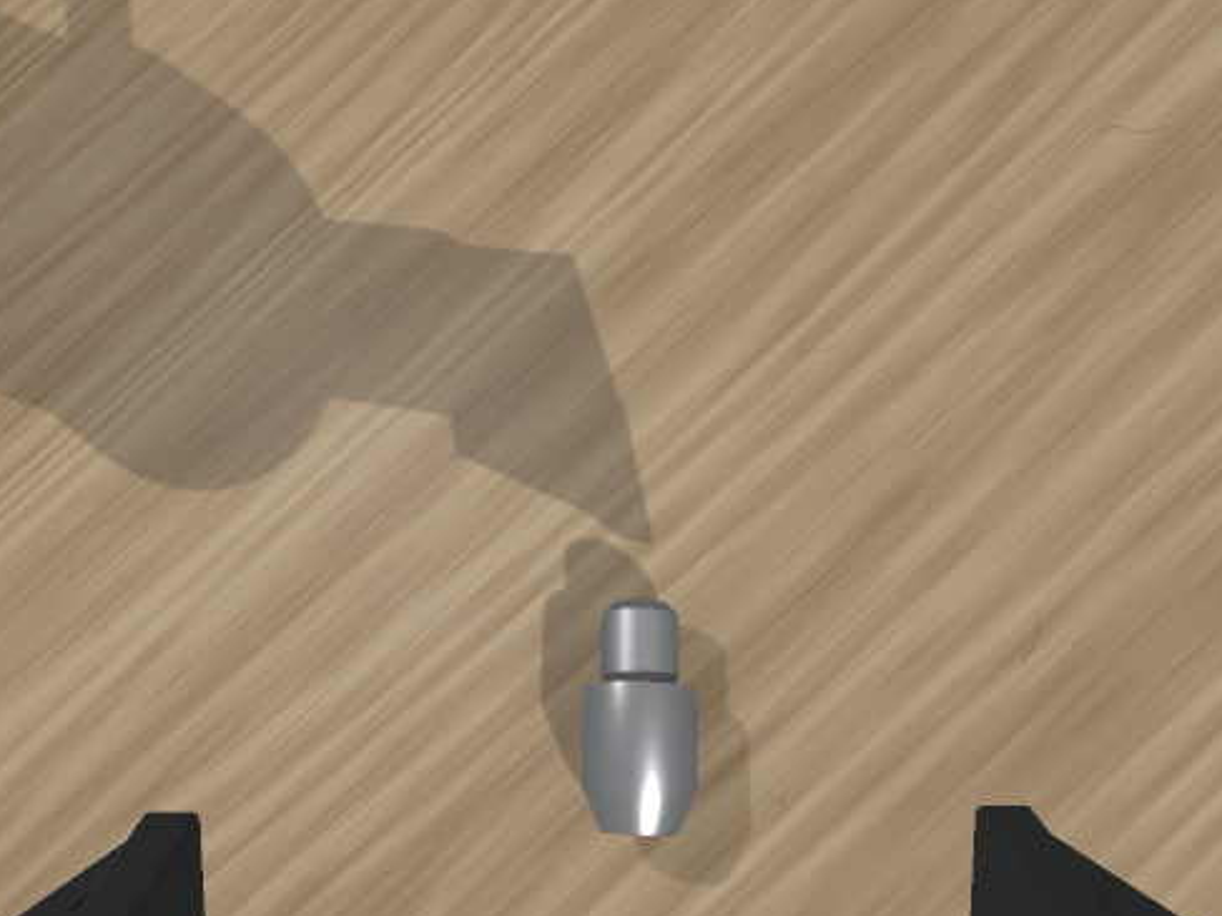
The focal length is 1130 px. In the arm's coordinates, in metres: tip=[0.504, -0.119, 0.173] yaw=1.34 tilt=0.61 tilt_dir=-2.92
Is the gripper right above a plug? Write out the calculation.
Plug: pixel (641, 724)
Going straight down, the gripper lands at: (721, 880)
Offset right in the picture ≈ -0.008 m
Offset up in the picture ≈ 0.023 m
Picture right, in the arm's axes = (cos(yaw), sin(yaw)) = (cos(1.34), sin(1.34)) = (0.229, 0.973)
Picture up, in the arm's axes = (-sin(yaw), cos(yaw)) = (-0.973, 0.229)
Move = offset right × picture right + offset up × picture up = -0.008 × (0.229, 0.973) + 0.023 × (-0.973, 0.229) = (-0.024, -0.003) m
Target = tip + move = (0.504, -0.119) + (-0.024, -0.003) = (0.480, -0.122) m
Length of the move = √((-0.024)² + (-0.003)²) = 0.024 m
Lined up (within 0.02 m)? 0.024 ≥ 0.02, so no
